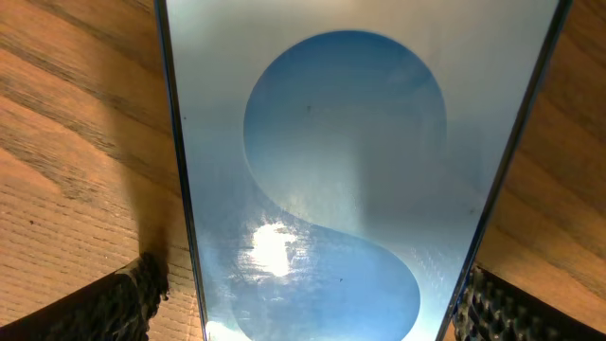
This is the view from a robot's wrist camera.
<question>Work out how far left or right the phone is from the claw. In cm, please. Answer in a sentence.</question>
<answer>The side-to-side move that centers the gripper on the phone is 1.2 cm to the right.</answer>
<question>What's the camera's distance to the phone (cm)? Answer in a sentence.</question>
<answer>In this image, the depth of the phone is roughly 7.0 cm.</answer>
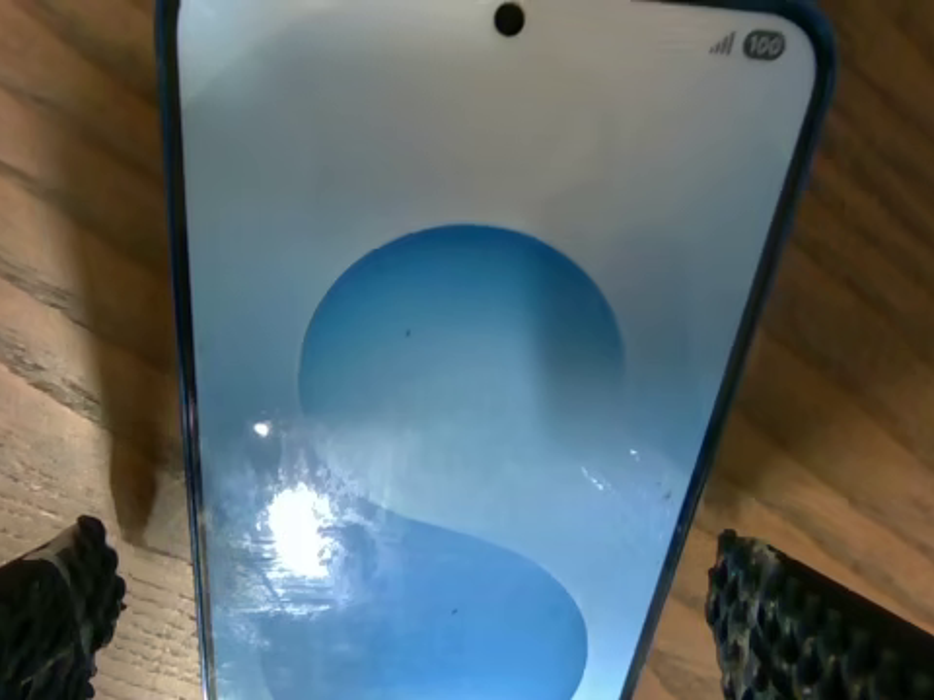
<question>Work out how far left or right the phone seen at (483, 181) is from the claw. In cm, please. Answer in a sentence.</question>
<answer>The side-to-side move that centers the gripper on the phone is 0.8 cm to the right.</answer>
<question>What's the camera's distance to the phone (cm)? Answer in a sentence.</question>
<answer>In this image, the depth of the phone is roughly 7.2 cm.</answer>
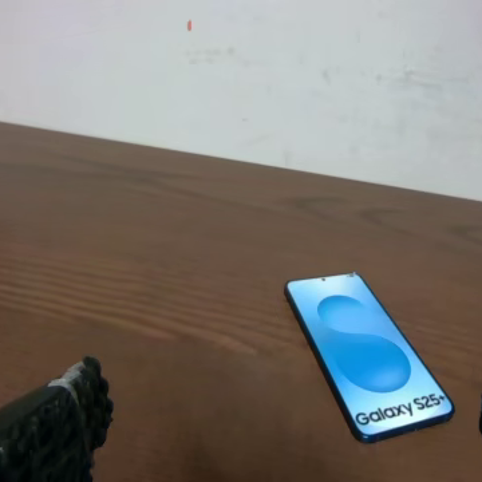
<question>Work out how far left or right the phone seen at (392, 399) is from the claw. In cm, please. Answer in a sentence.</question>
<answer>The side-to-side move that centers the gripper on the phone is 6.3 cm to the right.</answer>
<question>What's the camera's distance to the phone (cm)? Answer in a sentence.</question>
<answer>In this image, the depth of the phone is roughly 28.9 cm.</answer>
